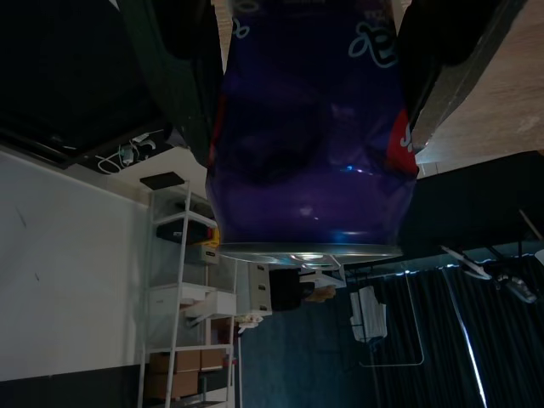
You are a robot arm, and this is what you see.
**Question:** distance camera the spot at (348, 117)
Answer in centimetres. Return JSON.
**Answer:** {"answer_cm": 6.5}

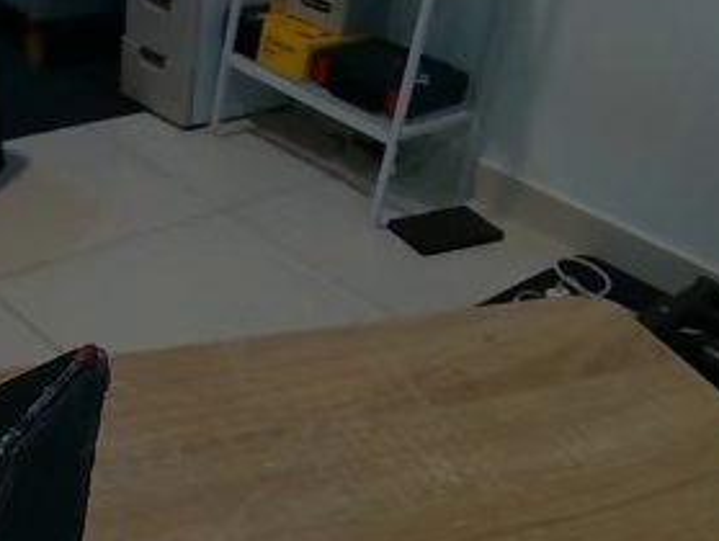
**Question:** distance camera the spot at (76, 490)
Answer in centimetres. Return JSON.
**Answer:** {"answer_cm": 9.1}

